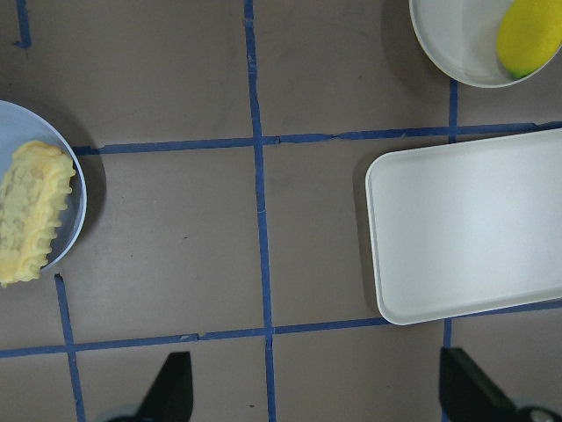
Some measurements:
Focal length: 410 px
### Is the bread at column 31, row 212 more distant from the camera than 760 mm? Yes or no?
no

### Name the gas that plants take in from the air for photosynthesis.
Carbon dioxide

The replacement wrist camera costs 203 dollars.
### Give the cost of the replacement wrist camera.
The replacement wrist camera costs 203 dollars.

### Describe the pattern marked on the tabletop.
Blue lines cross each other to form a grid.

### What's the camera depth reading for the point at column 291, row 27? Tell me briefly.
Maybe 458 mm.

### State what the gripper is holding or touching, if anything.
The gripper doesn't appear to be holding or touching anything.

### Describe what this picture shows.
A brownish-grey surface marked with blue lines holds an empty white rectangular tray and two round dishes, one with a yellow item and one with a pale yellow, bread-like item, with dark gripper fingers at the bottom edge.

